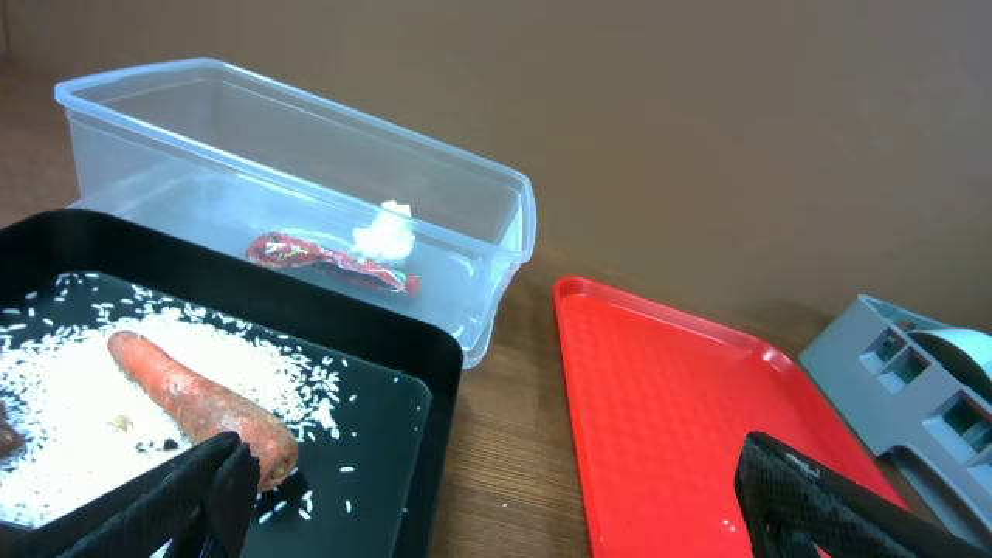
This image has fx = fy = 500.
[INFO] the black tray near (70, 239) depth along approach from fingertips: 225 mm
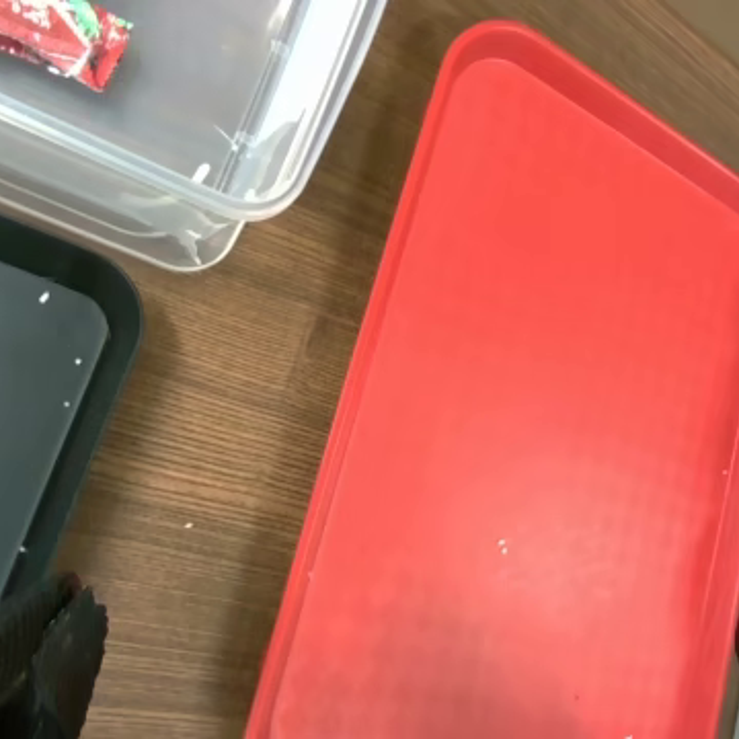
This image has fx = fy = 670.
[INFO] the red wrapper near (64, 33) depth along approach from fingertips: 209 mm
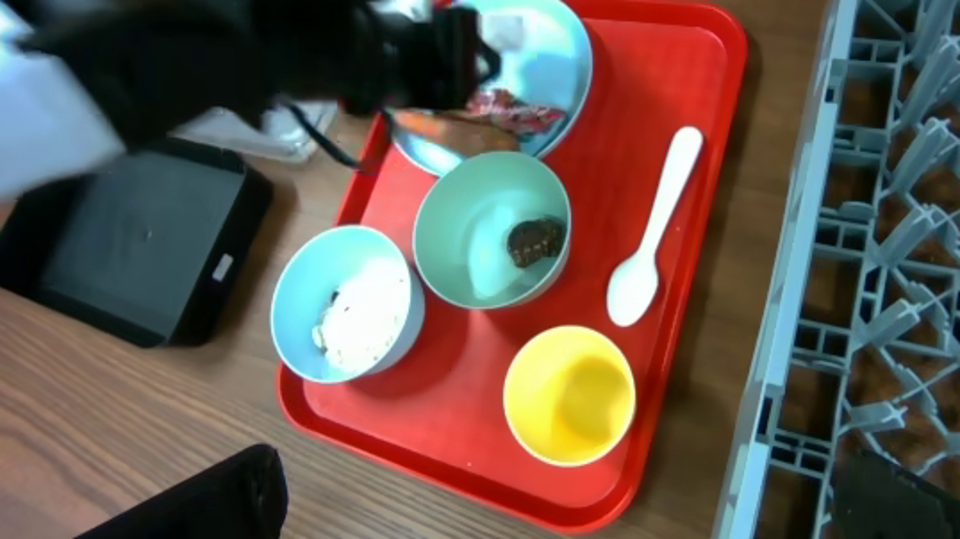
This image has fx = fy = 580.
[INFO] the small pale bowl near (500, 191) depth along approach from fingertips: 357 mm
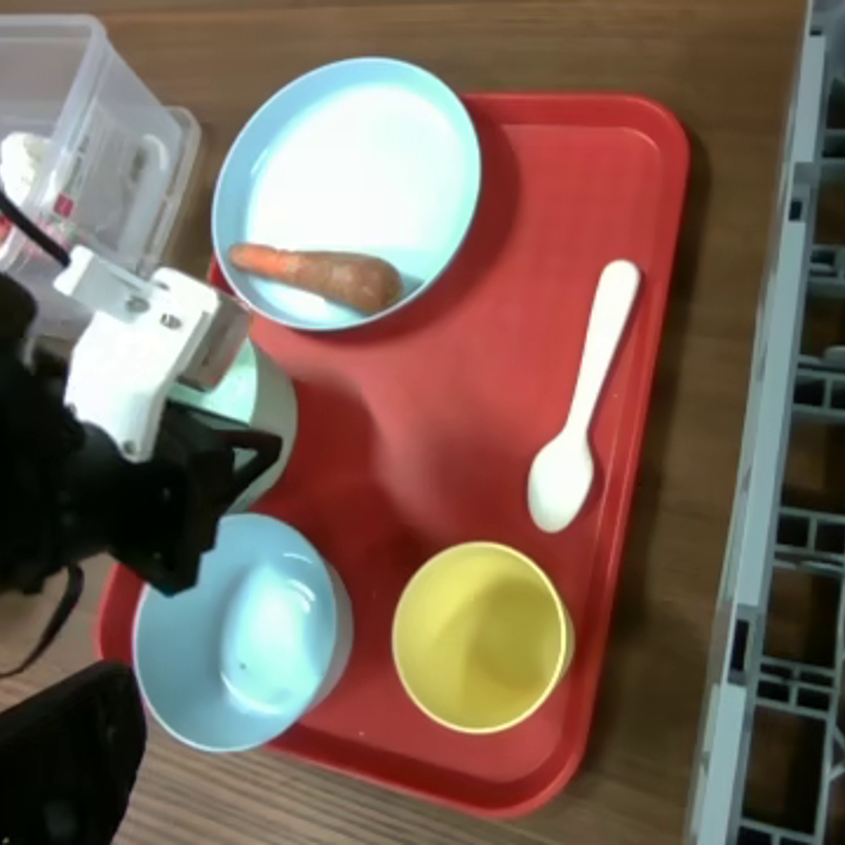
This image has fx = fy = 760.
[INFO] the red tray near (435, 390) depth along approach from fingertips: 345 mm
